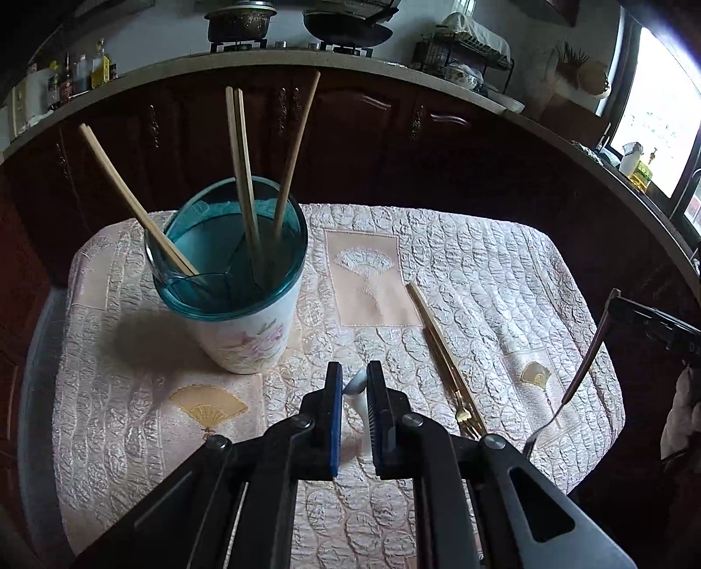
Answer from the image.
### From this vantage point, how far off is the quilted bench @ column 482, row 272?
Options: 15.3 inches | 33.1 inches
15.3 inches

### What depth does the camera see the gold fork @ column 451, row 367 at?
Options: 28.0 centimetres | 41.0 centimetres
28.0 centimetres

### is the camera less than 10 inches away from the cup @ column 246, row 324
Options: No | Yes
Yes

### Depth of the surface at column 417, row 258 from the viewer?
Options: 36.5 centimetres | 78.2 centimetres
36.5 centimetres

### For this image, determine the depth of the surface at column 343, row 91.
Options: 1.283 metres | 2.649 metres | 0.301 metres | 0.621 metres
0.621 metres

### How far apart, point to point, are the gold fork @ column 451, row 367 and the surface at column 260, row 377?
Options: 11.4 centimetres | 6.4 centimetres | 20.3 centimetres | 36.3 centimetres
20.3 centimetres

